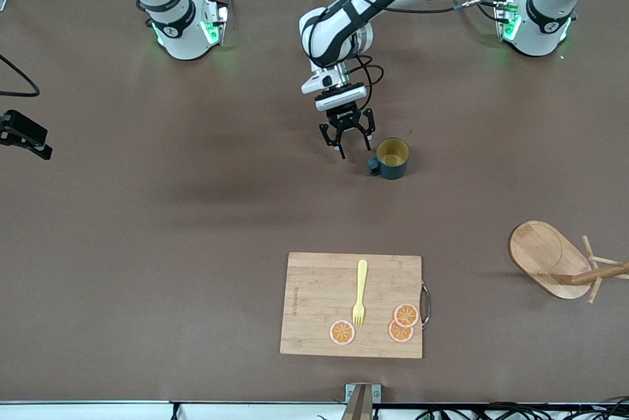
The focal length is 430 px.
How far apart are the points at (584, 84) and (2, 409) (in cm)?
168.7
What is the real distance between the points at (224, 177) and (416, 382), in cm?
70.9
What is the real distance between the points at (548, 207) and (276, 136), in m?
0.76
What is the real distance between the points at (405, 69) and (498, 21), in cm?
34.2
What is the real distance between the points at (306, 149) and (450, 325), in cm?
59.0
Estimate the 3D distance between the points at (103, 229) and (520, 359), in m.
1.08
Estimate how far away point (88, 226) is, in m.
1.11
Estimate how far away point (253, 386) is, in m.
0.97
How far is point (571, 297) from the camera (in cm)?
101.5
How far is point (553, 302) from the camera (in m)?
1.02
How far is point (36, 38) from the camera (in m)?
1.33
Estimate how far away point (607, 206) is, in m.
1.11
